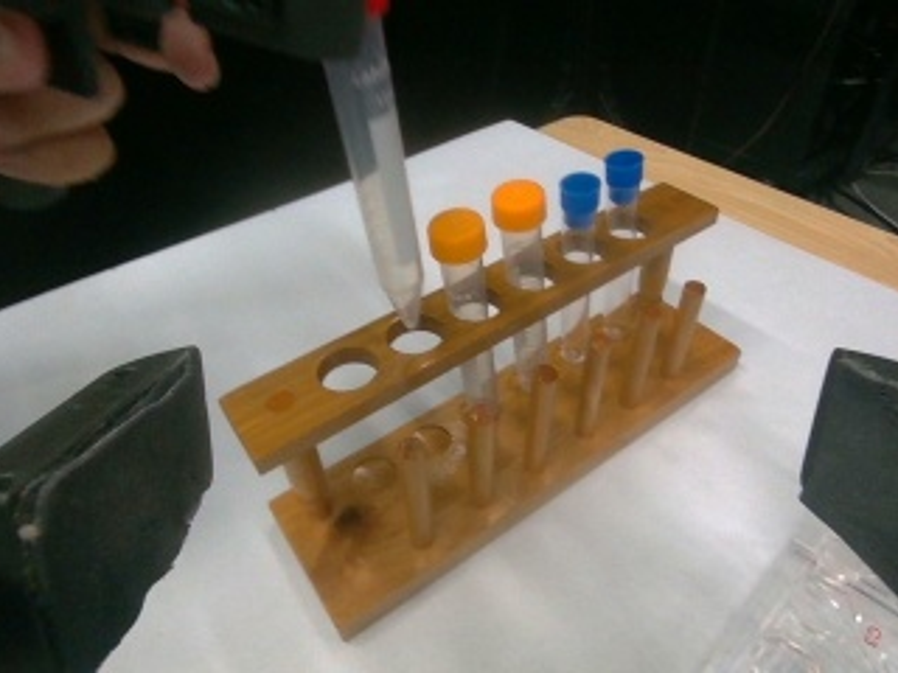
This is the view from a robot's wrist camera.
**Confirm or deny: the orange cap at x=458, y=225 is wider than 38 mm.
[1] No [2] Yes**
[1] No

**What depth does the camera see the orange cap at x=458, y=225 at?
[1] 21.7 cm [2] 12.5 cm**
[1] 21.7 cm

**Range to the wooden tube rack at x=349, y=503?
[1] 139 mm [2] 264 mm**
[2] 264 mm

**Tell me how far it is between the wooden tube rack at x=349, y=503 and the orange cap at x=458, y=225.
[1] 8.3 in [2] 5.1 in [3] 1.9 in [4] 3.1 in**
[2] 5.1 in

